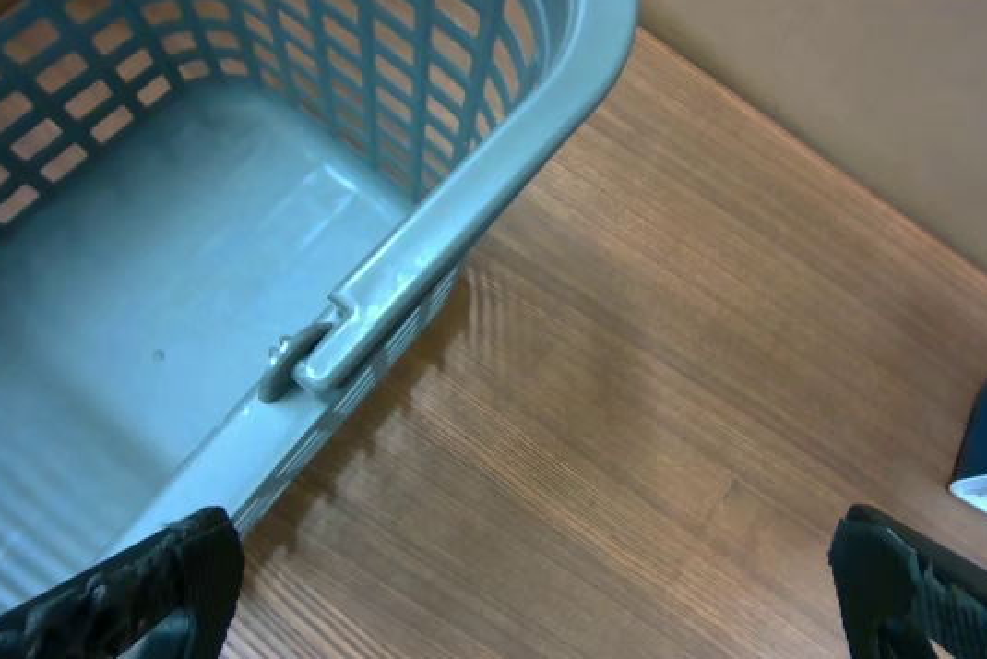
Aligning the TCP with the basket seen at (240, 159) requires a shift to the left.
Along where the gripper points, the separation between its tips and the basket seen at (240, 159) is 13.5 in.
